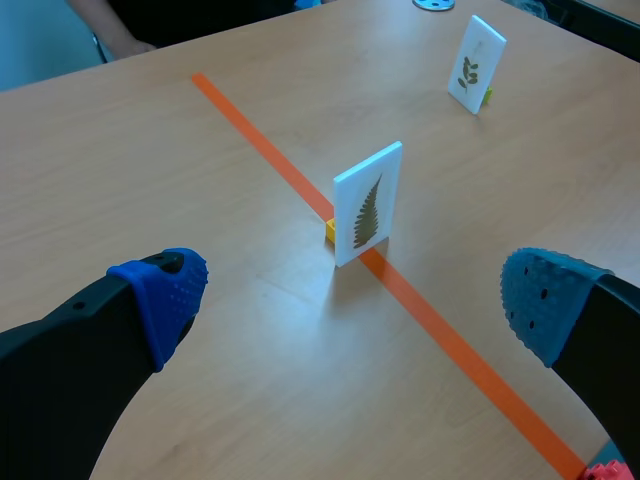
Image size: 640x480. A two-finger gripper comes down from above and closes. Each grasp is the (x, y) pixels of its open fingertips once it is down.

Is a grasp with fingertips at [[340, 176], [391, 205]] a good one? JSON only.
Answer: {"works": true}

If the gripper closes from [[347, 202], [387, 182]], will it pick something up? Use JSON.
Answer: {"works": false, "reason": "too_narrow"}

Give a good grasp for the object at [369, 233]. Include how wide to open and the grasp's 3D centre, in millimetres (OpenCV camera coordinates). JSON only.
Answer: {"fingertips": [[321, 214], [407, 169]], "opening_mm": 88, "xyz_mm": [34, -45, 309]}

